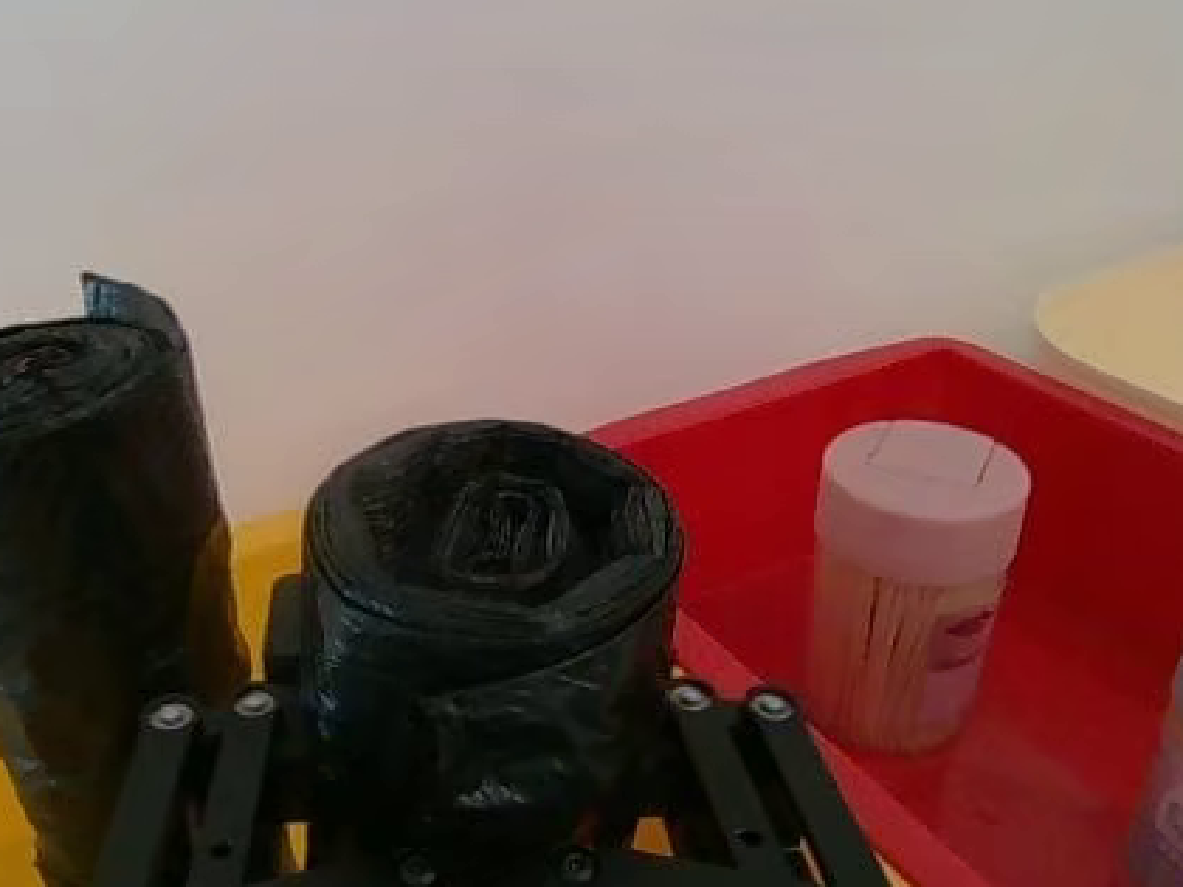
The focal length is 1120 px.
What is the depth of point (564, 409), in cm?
41.1
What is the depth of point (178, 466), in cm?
17.4
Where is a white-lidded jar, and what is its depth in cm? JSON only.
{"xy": [919, 497], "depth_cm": 27.1}
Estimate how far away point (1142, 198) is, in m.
0.489
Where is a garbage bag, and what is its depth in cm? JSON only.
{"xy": [43, 446], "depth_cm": 15.4}
